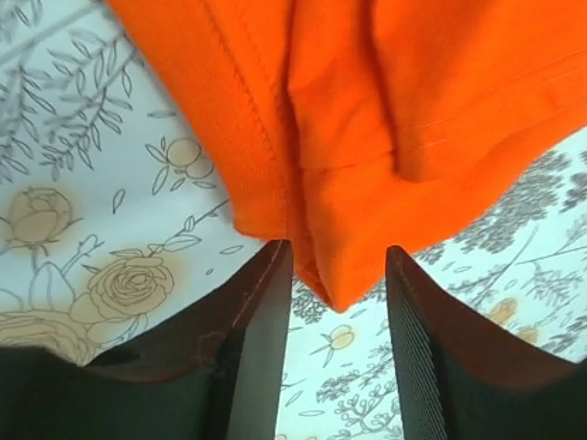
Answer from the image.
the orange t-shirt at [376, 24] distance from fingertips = 6.5 centimetres
